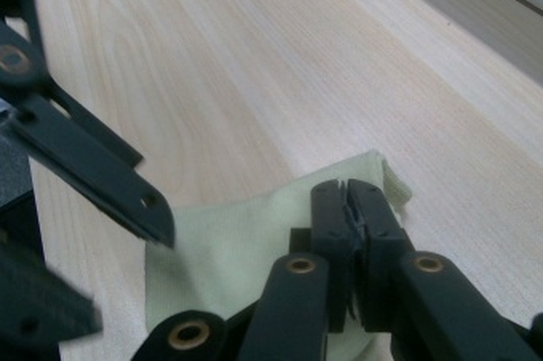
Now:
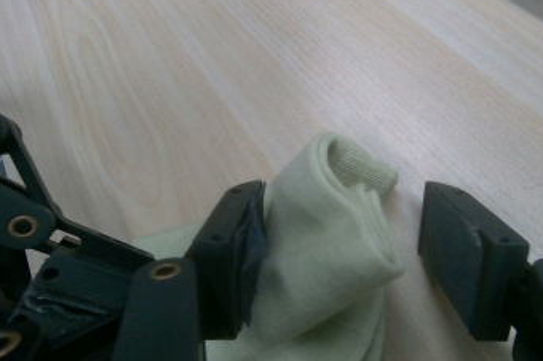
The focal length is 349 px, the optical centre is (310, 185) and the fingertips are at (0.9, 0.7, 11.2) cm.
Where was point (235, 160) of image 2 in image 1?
[256, 160]
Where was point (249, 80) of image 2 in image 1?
[276, 93]
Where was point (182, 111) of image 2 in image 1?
[210, 112]
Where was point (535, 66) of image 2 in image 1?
[523, 113]
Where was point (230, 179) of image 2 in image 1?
[251, 177]
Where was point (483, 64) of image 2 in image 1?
[480, 106]
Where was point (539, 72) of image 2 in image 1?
[525, 118]
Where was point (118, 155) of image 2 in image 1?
[144, 145]
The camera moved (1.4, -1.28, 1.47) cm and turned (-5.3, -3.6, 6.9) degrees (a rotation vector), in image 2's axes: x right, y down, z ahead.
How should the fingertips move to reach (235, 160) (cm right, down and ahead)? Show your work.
Match in image 1: (256, 160)
Lens distortion: small
Corrected for the turn = (256, 160) rotated by (5.3, 3.6, -6.9) degrees = (273, 133)
Parallax in x = 273 - 235 = 38 px
Pixels from centre = 273 - 310 = -37 px
Depth = (focal length * move right - pixels from centre * move ahead) / parallax = (349 * 1.4 - (-37) * 1.47) / 38 = (488.6 - (-54.39)) / 38 = 542.99 / 38 = 14.3 cm
Right of the camera = (x - centre x) * depth / focal length = (235 - 310) * 14.3 / 349 = -3.1 cm
Down from the camera = (y - centre y) * depth / focal length = (160 - 185) * 14.3 / 349 = -1.0 cm
Offset = (right, down, depth) - fingertips = (-3.1, -1.0, 14.3) - (0.9, 0.7, 11.2) = (-4.0, -1.7, 3.1) cm
Would the fingertips close on that exact spot? no
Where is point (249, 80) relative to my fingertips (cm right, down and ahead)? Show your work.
Match in image 1: (276, 93)
Lens distortion: small
Corrected for the turn = (276, 93) rotated by (5.3, 3.6, -6.9) degrees = (284, 62)
Parallax in x = 284 - 249 = 35 px
Pixels from centre = 284 - 310 = -26 px
Depth = (focal length * move right - pixels from centre * move ahead) / parallax = (349 * 1.4 - (-26) * 1.47) / 35 = (488.6 - (-38.22)) / 35 = 526.82 / 35 = 15.1 cm
Right of the camera = (x - centre x) * depth / focal length = (249 - 310) * 15.1 / 349 = -2.6 cm
Down from the camera = (y - centre y) * depth / focal length = (80 - 185) * 15.1 / 349 = -4.5 cm
Offset = (right, down, depth) - fingertips = (-2.6, -4.5, 15.1) - (0.9, 0.7, 11.2) = (-3.5, -5.2, 3.9) cm
Would the fingertips close on that exact spot? no
